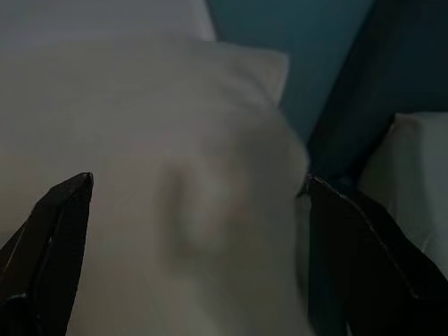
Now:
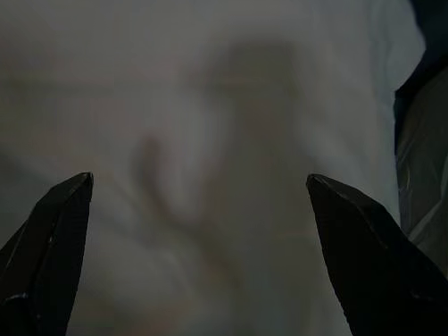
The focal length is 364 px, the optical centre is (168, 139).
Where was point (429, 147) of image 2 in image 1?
hidden
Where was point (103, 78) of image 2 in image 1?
hidden
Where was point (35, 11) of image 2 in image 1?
out of view
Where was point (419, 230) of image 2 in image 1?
hidden
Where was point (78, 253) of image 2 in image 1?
on the gripper
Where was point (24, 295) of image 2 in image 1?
on the gripper
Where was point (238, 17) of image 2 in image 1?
[133, 165]
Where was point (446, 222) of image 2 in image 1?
hidden
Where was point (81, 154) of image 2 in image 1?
hidden
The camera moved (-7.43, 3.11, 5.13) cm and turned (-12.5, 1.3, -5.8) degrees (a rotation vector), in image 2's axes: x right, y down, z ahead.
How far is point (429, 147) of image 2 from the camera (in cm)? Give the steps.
In image 1: hidden, so can't triangulate
Depth by eye ≈ 41.1 cm
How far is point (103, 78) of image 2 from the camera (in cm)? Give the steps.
In image 1: hidden, so can't triangulate
Depth by eye ≈ 20.7 cm
